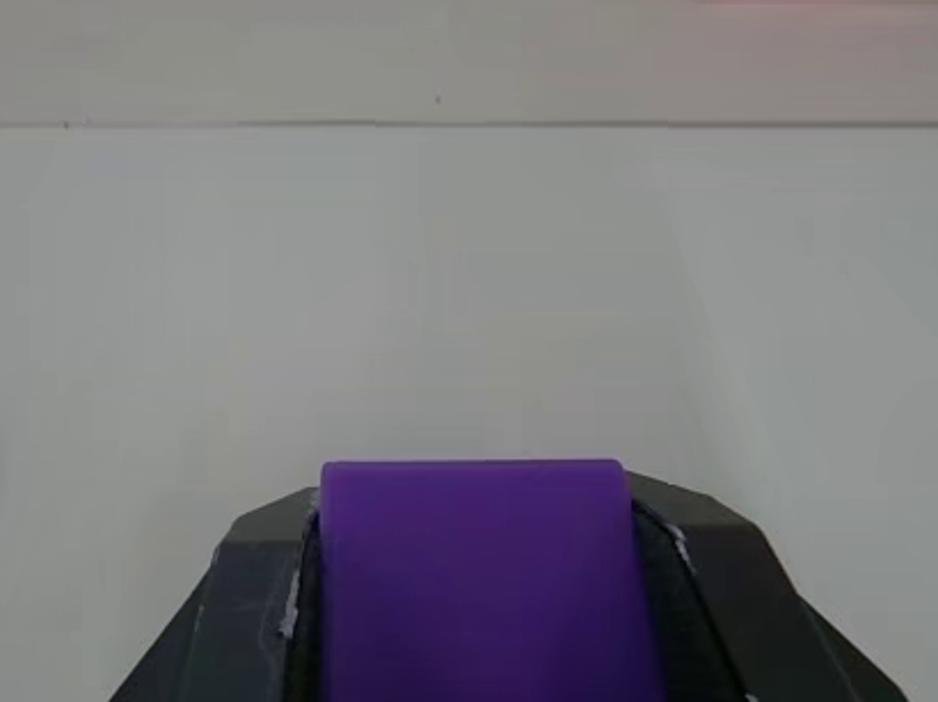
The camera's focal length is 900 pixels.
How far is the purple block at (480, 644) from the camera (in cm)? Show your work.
Real size: about 2.7 cm
Edge pixels: (322, 648), (649, 641)
Size in the image = sqrt((649 - 322)^2 + (648 - 641)^2) = 327 px
Distance = focal length * real size / size in the image = 900 * 2.7 / 327 = 7.4 cm
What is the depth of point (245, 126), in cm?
17.6
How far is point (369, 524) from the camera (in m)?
0.08
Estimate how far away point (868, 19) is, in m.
0.20
